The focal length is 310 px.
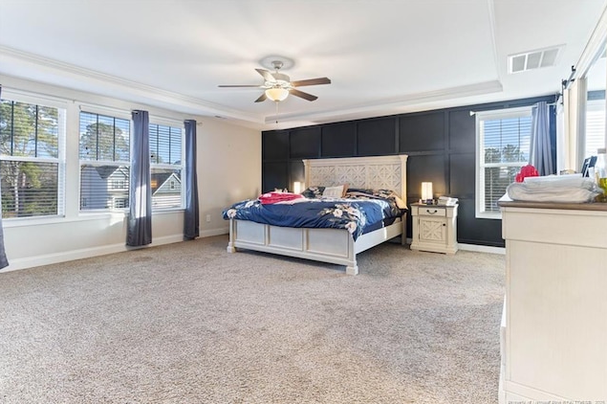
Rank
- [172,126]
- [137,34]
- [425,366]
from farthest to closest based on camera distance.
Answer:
[172,126], [137,34], [425,366]

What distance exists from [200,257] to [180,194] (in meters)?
1.88

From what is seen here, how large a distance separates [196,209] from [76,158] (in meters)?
2.07

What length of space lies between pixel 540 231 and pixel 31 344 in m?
3.15

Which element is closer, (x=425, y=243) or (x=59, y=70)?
(x=59, y=70)

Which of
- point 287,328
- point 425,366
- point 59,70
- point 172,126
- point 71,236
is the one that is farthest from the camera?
point 172,126

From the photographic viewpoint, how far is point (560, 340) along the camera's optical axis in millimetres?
1385

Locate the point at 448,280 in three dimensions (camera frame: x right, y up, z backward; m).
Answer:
(1.64, -0.89, -3.48)

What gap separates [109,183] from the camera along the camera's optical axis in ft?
16.2

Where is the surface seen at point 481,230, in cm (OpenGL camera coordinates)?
(290, -46, -502)

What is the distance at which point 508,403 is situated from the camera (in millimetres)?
1489

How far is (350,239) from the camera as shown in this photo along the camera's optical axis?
12.5 ft

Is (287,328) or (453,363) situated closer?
(453,363)

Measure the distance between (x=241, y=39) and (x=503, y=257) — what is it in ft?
15.2

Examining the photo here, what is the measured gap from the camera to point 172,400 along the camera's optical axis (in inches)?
60.8

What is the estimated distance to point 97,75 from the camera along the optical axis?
13.4ft

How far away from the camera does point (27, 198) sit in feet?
13.5

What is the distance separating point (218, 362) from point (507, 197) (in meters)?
1.93

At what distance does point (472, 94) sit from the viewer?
4535 mm

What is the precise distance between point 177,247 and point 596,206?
17.5 ft

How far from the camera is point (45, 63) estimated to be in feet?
11.9

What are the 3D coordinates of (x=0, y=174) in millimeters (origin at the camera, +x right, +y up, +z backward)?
(-3782, 340, -3851)
